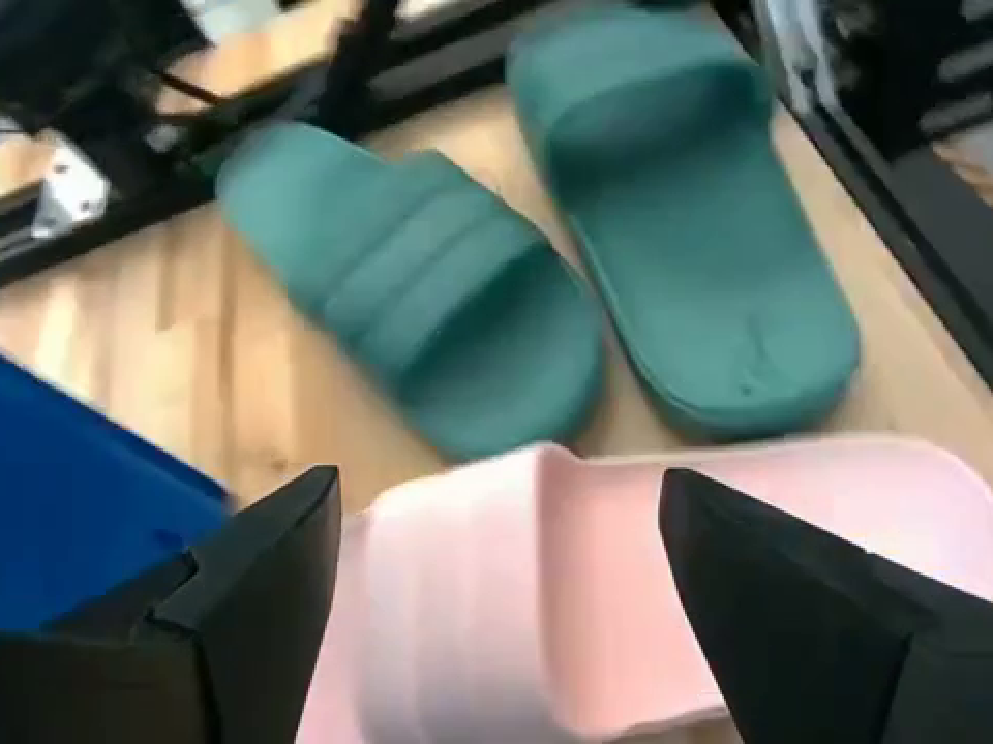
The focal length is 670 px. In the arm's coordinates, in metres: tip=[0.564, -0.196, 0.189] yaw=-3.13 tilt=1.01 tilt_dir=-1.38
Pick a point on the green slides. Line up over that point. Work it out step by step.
Green slides: pixel (408, 290)
Where the gripper would land: (594, 666)
Gap right in the picture ≈ -0.057 m
Gap up in the picture ≈ 0.152 m
Picture right, in the arm's axes = (cos(yaw), sin(yaw)) = (cos(-3.13), sin(-3.13)) = (-1.000, -0.012)
Picture up, in the arm's axes = (-sin(yaw), cos(yaw)) = (0.012, -1.000)
Move = gap right × picture right + gap up × picture up = -0.057 × (-1.000, -0.012) + 0.152 × (0.012, -1.000) = (0.059, -0.151) m
Target = tip + move = (0.564, -0.196) + (0.059, -0.151) = (0.623, -0.347) m
Length of the move = √(0.059² + (-0.151)²) = 0.162 m
Lined up before moving (within 0.02 m)? 0.162 ≥ 0.02, so no
